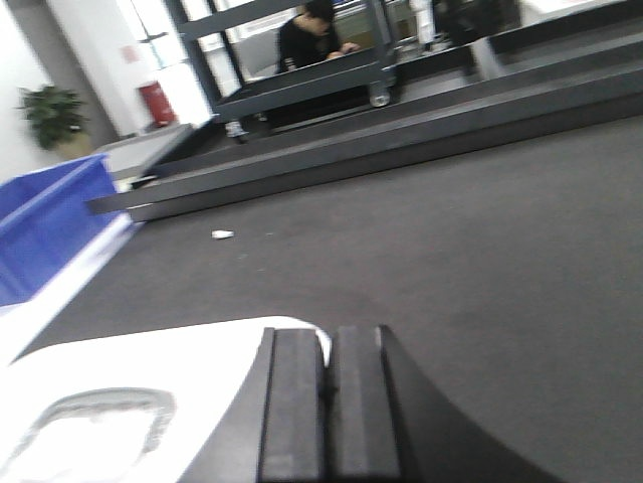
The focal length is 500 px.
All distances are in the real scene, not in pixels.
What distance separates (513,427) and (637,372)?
0.381 ft

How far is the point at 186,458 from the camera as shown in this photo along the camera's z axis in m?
0.331

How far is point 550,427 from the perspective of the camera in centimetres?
41.0

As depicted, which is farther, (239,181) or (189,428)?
(239,181)

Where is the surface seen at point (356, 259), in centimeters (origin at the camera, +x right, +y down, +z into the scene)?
(5.2, 5.0, 73.9)

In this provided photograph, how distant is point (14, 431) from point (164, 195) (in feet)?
2.462

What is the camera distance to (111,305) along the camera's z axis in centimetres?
86.7

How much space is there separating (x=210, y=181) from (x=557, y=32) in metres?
1.192

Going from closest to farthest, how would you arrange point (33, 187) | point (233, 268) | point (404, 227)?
point (404, 227), point (233, 268), point (33, 187)

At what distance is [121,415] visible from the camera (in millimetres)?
367

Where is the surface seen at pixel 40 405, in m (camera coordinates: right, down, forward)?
(-0.236, 0.151, 0.420)

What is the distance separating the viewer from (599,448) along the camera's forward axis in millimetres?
380

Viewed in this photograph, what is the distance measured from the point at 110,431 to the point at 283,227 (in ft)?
1.972

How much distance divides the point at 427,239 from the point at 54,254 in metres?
0.769

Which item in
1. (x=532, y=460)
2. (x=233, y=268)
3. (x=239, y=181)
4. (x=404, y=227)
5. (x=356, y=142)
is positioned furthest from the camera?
(x=239, y=181)

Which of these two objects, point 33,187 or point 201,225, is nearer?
point 201,225

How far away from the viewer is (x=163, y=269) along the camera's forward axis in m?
0.949

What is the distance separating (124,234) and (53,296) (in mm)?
229

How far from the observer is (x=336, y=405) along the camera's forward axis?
0.090 metres

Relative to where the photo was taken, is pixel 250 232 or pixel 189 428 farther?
pixel 250 232

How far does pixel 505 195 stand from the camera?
760 mm

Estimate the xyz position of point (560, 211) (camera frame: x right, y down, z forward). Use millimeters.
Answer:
(323, -19, 677)

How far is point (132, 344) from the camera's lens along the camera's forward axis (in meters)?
0.454
